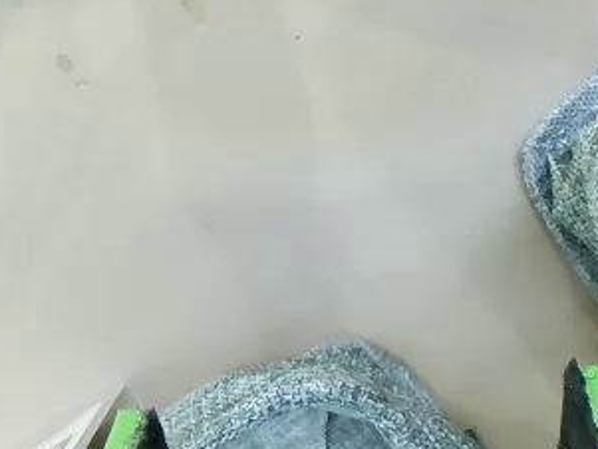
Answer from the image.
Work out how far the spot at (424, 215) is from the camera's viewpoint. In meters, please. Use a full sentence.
The spot at (424, 215) lies at roughly 0.246 m from the camera.
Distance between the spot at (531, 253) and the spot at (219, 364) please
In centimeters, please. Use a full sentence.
A string stretched from the spot at (531, 253) to the spot at (219, 364) would measure 11.7 cm.
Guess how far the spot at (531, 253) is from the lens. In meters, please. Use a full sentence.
The spot at (531, 253) is at a depth of 0.238 m.
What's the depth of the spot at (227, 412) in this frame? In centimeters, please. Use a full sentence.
The depth of the spot at (227, 412) is 18.2 cm.
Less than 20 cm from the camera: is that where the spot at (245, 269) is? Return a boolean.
false
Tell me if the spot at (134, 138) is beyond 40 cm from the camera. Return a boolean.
false
